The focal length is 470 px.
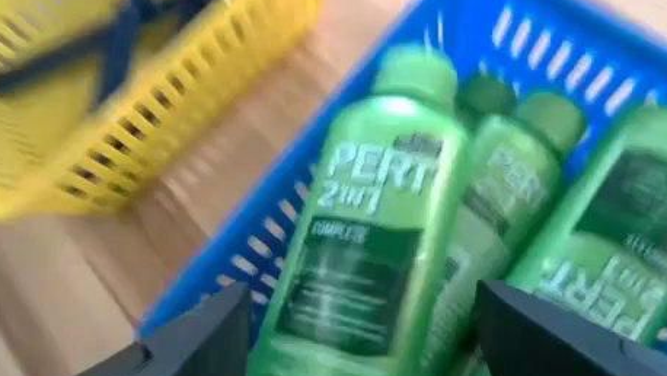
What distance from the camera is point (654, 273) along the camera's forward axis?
108 millimetres

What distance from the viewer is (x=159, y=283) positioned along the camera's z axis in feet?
0.583

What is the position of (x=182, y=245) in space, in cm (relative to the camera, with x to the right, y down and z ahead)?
(-5.9, 2.2, 18.2)

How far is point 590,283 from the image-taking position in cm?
10.9

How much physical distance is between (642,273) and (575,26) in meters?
0.073

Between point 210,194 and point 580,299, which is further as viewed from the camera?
point 210,194

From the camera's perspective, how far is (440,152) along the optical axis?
114mm

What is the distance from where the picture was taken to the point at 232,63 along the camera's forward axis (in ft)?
0.566

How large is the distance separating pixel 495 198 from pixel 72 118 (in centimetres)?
17.7

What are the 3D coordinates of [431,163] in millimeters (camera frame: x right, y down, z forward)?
(23, -6, 113)

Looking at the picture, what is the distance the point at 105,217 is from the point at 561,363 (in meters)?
0.173

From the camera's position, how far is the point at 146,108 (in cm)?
15.5

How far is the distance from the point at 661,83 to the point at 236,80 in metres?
0.140

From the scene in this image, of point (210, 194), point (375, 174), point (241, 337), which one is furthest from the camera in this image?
point (210, 194)

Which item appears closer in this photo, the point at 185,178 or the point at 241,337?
the point at 241,337

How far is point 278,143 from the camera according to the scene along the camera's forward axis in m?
0.191

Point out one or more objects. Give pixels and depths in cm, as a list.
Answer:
- green bottle [360,282]: 10.8 cm

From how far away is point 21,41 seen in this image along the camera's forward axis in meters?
0.205
